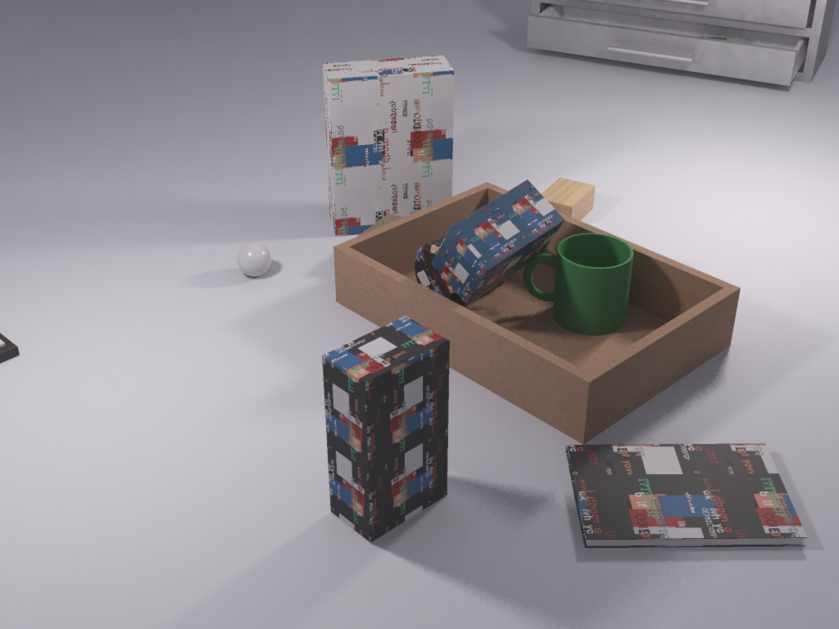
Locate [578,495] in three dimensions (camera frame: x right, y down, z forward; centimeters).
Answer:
(14.6, 16.5, 101.0)

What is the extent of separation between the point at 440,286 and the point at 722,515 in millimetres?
445

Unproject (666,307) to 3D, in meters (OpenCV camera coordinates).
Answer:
(0.285, -0.008, 1.275)

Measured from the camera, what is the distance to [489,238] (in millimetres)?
1197

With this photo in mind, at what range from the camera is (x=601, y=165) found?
1666 mm

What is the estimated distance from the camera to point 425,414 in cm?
95.3

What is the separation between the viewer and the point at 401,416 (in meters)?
0.931

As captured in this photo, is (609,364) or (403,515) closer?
(403,515)

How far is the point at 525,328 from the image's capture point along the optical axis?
1.269 m

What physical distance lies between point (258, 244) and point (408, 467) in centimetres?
49.1

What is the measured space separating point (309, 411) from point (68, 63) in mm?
1220

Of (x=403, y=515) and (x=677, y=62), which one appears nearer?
(x=403, y=515)

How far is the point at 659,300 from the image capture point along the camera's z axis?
127.8 cm

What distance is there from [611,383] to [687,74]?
3.610 feet

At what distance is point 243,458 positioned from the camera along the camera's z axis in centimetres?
107.2

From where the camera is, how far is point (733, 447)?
1.069m

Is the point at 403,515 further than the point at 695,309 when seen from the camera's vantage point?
No
